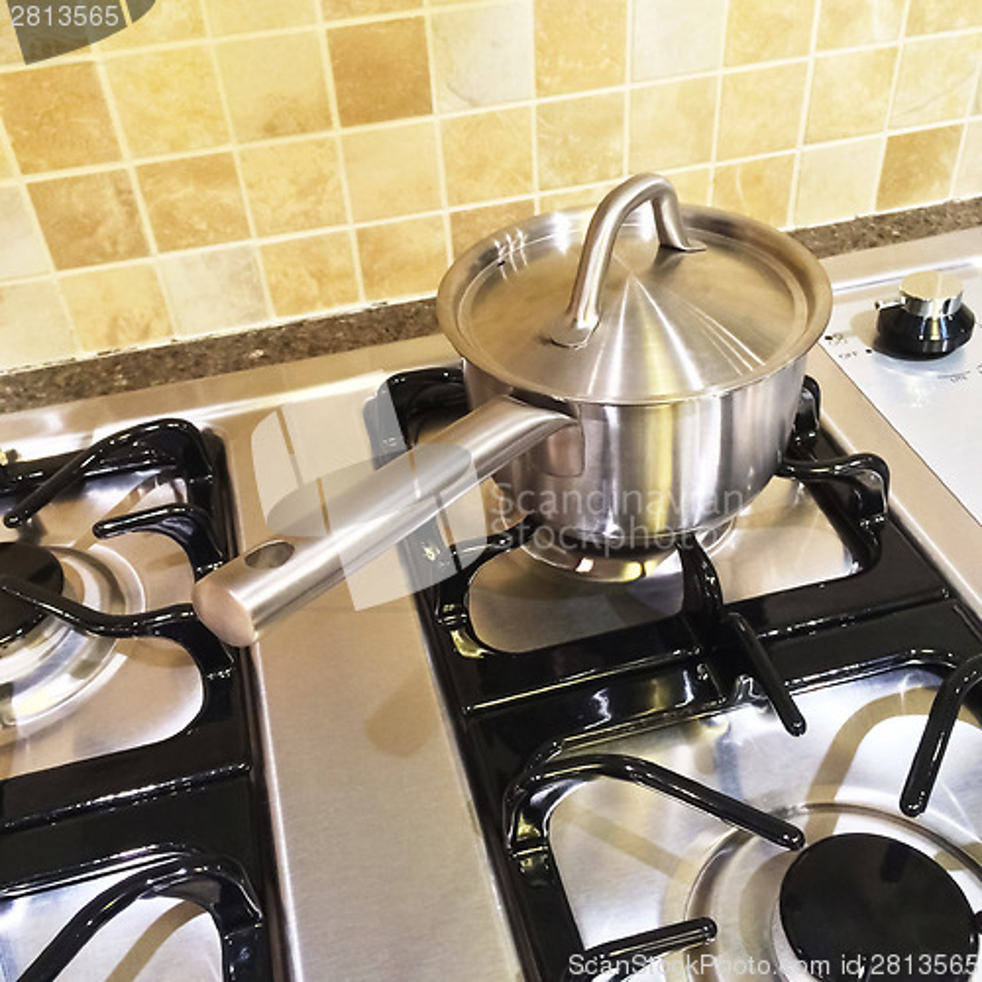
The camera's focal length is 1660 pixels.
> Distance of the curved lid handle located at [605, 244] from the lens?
About 26.9 inches.
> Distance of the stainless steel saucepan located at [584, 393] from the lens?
About 26.6 inches.
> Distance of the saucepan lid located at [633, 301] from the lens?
About 28.0 inches.
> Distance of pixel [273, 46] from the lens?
About 32.7 inches.
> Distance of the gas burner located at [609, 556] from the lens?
About 30.2 inches.
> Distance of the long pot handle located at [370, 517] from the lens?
About 24.3 inches.
